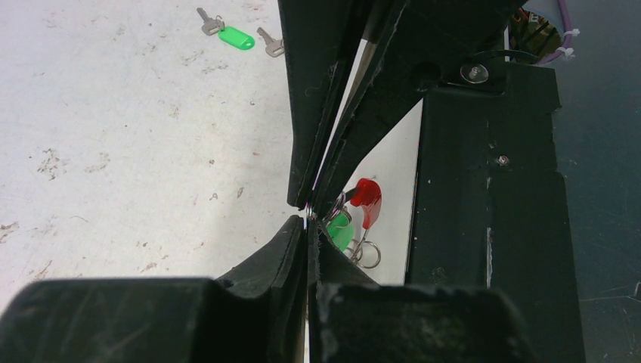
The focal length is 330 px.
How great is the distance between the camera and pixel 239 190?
30.3 centimetres

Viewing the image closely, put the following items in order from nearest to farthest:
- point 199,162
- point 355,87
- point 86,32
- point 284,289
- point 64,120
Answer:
point 284,289, point 355,87, point 199,162, point 64,120, point 86,32

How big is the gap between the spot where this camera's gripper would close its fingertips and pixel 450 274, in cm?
17.5

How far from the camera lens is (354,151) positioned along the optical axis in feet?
0.366

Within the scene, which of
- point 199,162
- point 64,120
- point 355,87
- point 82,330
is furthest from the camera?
point 64,120

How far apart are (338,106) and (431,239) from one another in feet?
0.703

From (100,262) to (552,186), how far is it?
1.340 feet

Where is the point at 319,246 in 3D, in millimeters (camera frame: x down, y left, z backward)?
(19, 0, -105)

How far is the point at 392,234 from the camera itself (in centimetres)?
28.5

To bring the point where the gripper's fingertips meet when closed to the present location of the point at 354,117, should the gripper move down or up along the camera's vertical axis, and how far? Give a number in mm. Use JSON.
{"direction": "up", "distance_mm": 38}

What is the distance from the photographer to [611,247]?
0.277 m

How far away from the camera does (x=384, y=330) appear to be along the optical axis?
3.1 cm

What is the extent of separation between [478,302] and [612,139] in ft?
1.334

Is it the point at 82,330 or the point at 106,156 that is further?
the point at 106,156

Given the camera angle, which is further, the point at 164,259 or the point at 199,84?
the point at 199,84

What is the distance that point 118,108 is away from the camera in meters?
0.344

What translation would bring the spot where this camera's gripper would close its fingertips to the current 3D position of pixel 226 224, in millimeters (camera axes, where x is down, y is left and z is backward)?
(17, 76, -140)

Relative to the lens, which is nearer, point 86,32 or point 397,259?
point 397,259

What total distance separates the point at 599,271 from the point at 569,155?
11.2 cm

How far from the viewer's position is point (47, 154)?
0.321 metres

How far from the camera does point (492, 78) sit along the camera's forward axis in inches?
13.83

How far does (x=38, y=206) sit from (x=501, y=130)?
0.449 m

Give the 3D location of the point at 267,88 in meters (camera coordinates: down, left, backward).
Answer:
(-0.105, 0.056, -0.354)

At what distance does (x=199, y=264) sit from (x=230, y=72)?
0.213 m

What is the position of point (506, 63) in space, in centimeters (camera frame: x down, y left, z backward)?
(-13.7, -21.1, -36.4)

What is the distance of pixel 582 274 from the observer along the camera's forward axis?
0.268 meters

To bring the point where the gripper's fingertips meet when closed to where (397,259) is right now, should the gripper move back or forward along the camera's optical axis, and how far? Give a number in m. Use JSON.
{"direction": "forward", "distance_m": 0.126}
